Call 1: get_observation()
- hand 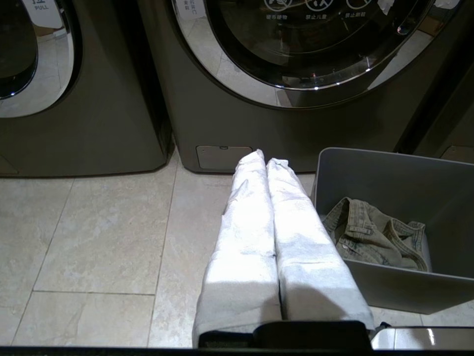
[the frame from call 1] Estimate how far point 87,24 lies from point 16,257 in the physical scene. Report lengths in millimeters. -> It comes to 670 millimetres.
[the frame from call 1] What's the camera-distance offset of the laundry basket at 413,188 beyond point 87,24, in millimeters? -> About 144 millimetres.
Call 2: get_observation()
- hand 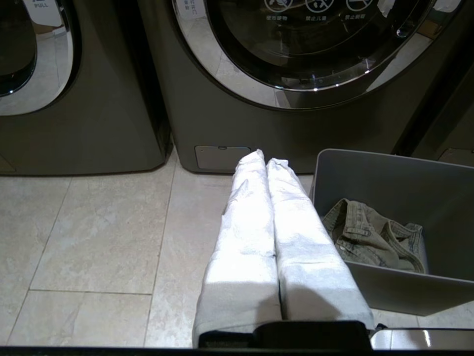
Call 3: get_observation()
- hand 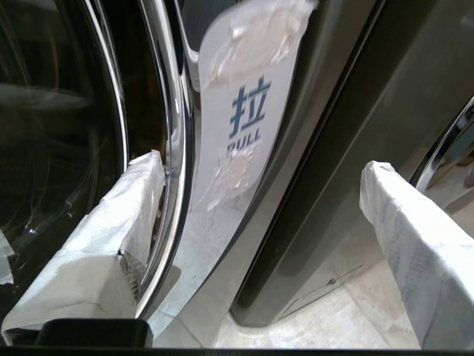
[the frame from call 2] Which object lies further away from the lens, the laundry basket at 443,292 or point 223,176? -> Point 223,176 is the more distant one.
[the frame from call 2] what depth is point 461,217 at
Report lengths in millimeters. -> Estimated at 729 millimetres.
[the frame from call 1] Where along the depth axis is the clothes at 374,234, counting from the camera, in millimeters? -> Somewhere near 772 millimetres.
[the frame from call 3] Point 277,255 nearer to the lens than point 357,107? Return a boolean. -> False
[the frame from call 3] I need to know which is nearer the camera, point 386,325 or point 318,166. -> Point 318,166, by the look of it.
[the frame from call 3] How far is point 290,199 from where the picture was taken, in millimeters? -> I'd say 318 millimetres.
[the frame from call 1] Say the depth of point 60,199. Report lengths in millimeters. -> Roughly 988 millimetres.
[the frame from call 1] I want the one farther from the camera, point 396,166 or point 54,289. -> Point 54,289, I'd say.
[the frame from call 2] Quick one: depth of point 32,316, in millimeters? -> 792 millimetres from the camera.
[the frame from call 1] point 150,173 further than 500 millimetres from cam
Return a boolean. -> True
